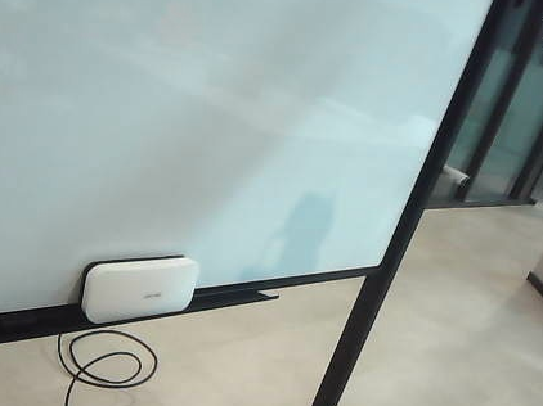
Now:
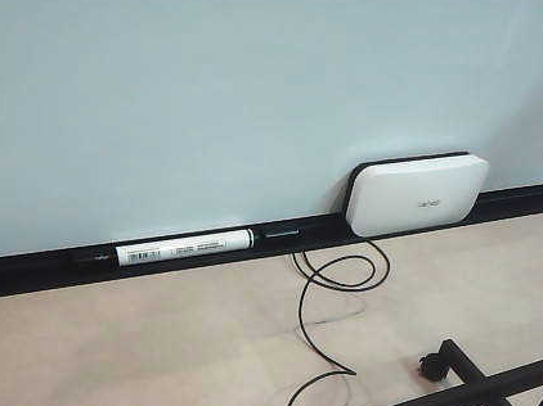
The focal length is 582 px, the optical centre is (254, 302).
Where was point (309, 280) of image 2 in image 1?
[74, 379]
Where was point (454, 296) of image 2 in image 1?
[215, 385]
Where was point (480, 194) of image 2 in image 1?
[196, 289]
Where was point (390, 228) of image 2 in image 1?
[121, 315]
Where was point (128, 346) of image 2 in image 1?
out of view
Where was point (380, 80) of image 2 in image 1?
[100, 196]
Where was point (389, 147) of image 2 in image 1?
[115, 249]
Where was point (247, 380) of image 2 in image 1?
out of view
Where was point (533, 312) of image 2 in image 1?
[281, 395]
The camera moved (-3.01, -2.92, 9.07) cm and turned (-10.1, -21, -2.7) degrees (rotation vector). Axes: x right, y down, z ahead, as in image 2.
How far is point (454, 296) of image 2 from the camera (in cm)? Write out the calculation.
Match in image 1: (215, 385)
Lens distortion: small
Without the rotation = (215, 385) rotated by (10.1, 21, 2.7) degrees = (432, 285)
Shift in x = 432 - 454 = -22 px
Pixels from centre = 432 - 254 = 178 px
Depth = (focal length * move right - pixels from centre * move ahead) / shift = (582 * (-3.01) - 178 * 9.07) / (-22) = (-1751.82 - 1614.46) / (-22) = -3366.28 / (-22) = 153.0 cm
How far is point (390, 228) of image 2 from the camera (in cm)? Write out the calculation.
Match in image 1: (121, 315)
Lens distortion: small
Without the rotation = (121, 315) rotated by (10.1, 21, 2.7) degrees = (339, 210)
Shift in x = 339 - 390 = -51 px
Pixels from centre = 339 - 254 = 85 px
Depth = (focal length * move right - pixels from centre * move ahead) / shift = (582 * (-3.01) - 85 * 9.07) / (-51) = (-1751.82 - 770.95) / (-51) = -2522.77 / (-51) = 49.5 cm
